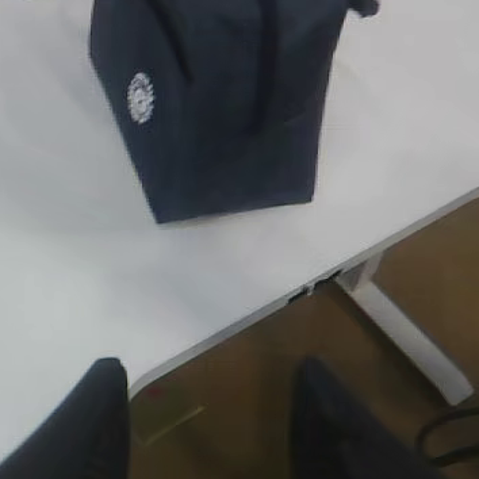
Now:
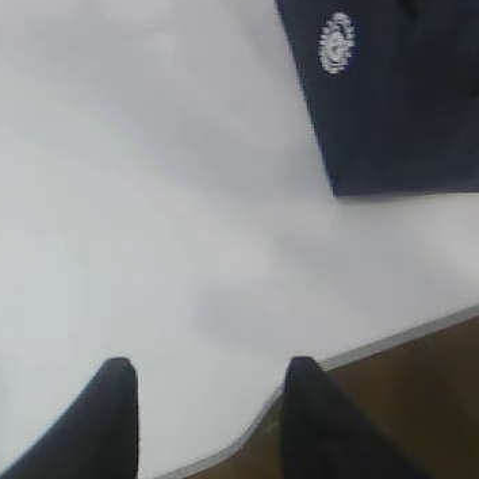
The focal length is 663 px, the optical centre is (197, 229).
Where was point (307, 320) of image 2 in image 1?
[148, 333]
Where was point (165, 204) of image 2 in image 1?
[13, 252]
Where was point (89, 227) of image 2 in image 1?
out of view
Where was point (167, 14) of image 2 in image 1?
out of view
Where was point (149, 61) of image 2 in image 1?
out of view
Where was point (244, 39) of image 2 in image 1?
[66, 95]
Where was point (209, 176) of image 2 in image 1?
[49, 222]
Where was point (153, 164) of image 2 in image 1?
out of view
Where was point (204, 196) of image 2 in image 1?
[48, 240]
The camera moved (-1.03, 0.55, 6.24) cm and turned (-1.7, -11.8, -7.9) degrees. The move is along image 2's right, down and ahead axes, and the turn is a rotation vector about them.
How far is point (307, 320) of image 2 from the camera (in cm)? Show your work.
Match in image 1: (148, 333)
Lens distortion: small
Without the rotation = (148, 333) rotated by (1.7, 11.8, 7.9) degrees = (272, 315)
Parallax in x = 272 − 307 = -35 px
Pixels from centre = 272 − 197 = 75 px
Depth = (focal length × move right − pixels from centre × move ahead) / parallax = (663 × (-1.03) − 75 × 6.24) / (-35) = (-682.89 − 468) / (-35) = -1150.89 / (-35) = 32.9 cm
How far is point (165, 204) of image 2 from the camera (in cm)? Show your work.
Match in image 1: (13, 252)
Lens distortion: small
Without the rotation = (13, 252) rotated by (1.7, 11.8, 7.9) degrees = (154, 216)
Parallax in y = 216 − 204 = 12 px
Pixels from centre = 216 − 229 = -13 px
Depth = (focal length × move down − pixels from centre × move ahead) / parallax = (663 × 0.55 − (-13) × 6.24) / 12 = (364.65 − (-81.12)) / 12 = 445.77 / 12 = 37.1 cm
